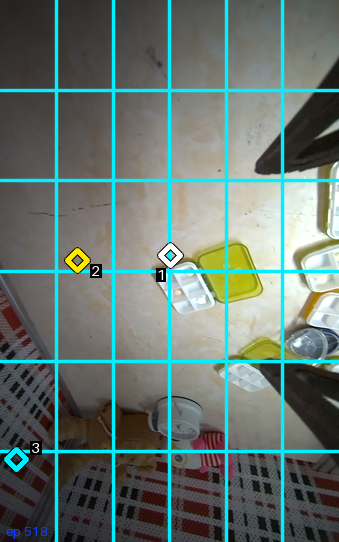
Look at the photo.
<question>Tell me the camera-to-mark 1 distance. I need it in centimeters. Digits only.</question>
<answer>30.4</answer>
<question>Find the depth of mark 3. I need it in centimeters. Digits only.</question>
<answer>49.0</answer>
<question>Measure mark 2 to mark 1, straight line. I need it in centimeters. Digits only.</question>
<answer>15.7</answer>
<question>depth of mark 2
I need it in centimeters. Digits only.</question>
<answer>33.8</answer>
